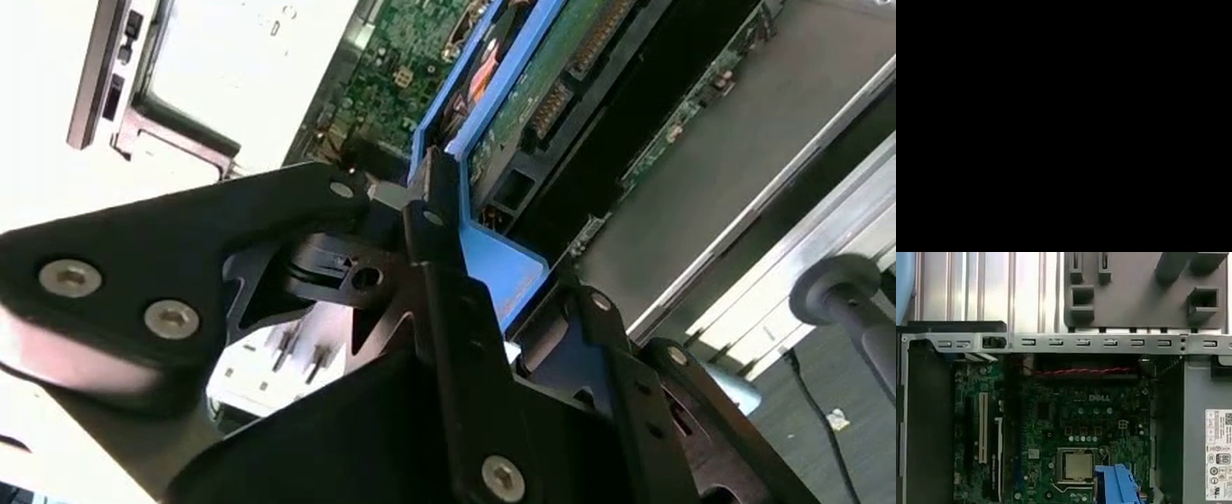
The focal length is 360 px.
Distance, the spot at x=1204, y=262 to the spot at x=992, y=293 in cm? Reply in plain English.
About 27.0 centimetres.

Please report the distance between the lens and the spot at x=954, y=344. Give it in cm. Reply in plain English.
Depth: 30.2 centimetres.

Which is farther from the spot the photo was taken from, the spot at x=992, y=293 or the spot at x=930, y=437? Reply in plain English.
The more distant is the spot at x=992, y=293.

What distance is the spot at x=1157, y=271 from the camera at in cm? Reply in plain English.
Roughly 45.0 centimetres.

